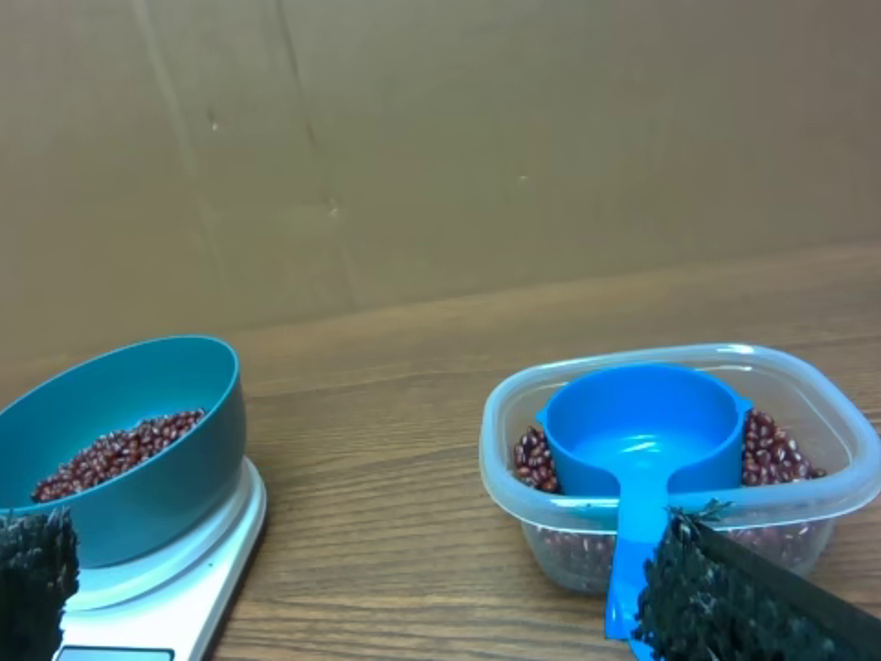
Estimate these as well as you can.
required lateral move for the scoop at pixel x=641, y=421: right
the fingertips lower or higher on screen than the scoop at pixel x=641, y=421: lower
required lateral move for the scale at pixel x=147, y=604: left
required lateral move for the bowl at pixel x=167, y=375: left
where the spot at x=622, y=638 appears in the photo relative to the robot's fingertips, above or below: below
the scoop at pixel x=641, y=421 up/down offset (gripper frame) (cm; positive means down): 9.3
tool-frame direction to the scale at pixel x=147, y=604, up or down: down
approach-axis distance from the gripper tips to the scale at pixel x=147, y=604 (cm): 14.8
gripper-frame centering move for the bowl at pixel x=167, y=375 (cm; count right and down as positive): -14.5, 13.5
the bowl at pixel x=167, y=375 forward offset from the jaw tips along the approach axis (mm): 297
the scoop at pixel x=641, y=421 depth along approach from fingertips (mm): 177
